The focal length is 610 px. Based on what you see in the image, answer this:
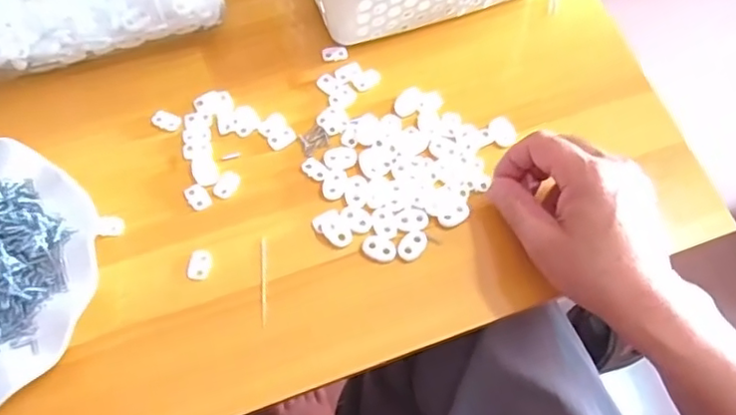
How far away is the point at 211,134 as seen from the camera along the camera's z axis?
1.442ft

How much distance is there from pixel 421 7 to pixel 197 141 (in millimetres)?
187

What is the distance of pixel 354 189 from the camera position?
42.4 cm

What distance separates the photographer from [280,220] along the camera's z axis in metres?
0.416

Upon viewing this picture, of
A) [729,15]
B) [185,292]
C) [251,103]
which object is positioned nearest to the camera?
[185,292]

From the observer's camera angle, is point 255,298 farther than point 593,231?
Yes

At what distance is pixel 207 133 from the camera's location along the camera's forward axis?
0.440 m

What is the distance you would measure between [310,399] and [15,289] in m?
0.511

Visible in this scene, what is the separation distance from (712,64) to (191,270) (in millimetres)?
1588

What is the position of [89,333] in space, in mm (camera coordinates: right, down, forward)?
(-169, 77, 369)

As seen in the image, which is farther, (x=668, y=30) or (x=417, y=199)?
(x=668, y=30)

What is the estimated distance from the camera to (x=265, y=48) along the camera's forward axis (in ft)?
1.549

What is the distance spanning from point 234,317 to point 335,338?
0.215ft

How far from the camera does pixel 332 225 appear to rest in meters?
0.409

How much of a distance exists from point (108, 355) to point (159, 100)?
18.7cm

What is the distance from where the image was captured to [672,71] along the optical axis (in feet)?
5.432

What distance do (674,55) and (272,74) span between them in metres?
1.506

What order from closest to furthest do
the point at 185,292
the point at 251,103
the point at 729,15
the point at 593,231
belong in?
the point at 593,231 < the point at 185,292 < the point at 251,103 < the point at 729,15

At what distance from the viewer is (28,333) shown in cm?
36.8

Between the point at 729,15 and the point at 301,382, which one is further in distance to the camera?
the point at 729,15

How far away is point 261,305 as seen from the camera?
1.286 feet

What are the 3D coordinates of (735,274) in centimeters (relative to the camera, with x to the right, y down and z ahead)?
(56.9, 10.5, 93.0)

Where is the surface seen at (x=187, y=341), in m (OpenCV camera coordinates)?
(-0.112, 0.084, 0.377)
